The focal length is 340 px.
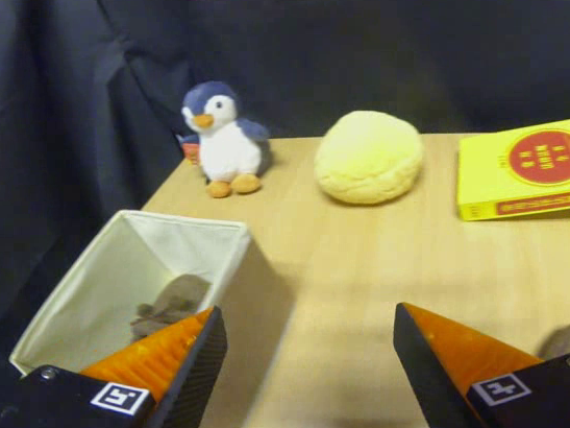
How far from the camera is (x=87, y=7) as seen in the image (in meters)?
0.664

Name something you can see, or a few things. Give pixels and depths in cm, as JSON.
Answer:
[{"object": "round yellow cushion", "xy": [369, 157], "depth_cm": 45.1}, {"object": "wooden table", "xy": [360, 275], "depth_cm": 43.2}, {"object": "penguin plush", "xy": [224, 142], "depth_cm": 57.9}, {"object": "cream fabric storage box", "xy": [120, 285], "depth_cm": 40.2}]

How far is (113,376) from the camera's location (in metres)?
0.089

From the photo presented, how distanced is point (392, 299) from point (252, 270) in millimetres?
181

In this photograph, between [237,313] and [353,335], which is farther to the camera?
[353,335]

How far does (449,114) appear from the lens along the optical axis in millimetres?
612

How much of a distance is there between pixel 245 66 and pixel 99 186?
60.5cm

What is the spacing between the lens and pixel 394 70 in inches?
23.45

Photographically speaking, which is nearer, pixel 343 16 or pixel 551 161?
pixel 551 161

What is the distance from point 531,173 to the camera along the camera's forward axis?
373 mm

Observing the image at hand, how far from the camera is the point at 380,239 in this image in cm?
46.3

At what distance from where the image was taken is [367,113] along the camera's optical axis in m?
0.517

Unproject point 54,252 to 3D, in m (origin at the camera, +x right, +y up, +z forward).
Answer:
(-0.662, -0.148, 0.823)

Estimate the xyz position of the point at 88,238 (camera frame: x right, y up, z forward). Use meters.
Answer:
(-0.606, -0.104, 0.933)

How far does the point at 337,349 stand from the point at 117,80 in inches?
36.83

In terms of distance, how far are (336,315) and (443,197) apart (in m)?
0.257

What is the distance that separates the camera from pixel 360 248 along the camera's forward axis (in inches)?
18.18

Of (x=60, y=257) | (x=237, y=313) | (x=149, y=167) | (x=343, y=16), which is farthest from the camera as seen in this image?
(x=149, y=167)
